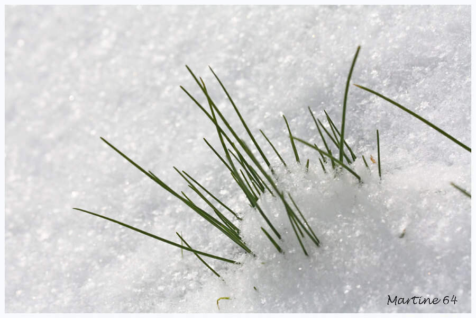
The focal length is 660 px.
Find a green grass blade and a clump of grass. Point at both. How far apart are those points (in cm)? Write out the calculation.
Green grass blade: at (158, 238), depth ≈ 23.6 cm
Clump of grass: at (257, 174), depth ≈ 24.6 cm
Gap in the image plane ≈ 4.2 cm
Depth gap = 24.6 − 23.6 = 1.0 cm
Straight-line distance = √(gap in the image plane² + depth gap²) = √(4.2² + 1.0²) = 4.3 cm
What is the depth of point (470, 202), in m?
0.229
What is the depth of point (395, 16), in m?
0.316
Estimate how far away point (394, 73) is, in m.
0.293
